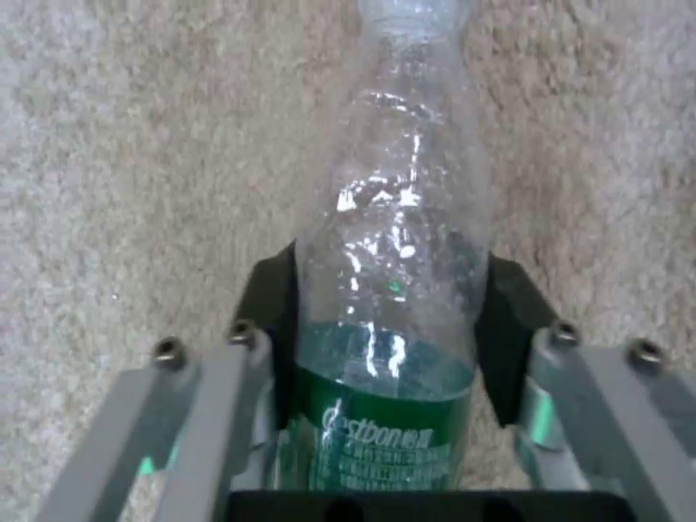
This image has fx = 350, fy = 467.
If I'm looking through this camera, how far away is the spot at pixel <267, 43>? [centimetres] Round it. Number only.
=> 14
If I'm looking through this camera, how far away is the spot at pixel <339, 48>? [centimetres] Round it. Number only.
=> 13
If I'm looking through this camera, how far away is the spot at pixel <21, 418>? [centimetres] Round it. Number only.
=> 17
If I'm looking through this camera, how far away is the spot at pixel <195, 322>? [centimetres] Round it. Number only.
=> 15
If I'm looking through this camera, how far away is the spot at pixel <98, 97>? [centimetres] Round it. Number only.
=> 15
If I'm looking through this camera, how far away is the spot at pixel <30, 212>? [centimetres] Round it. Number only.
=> 16
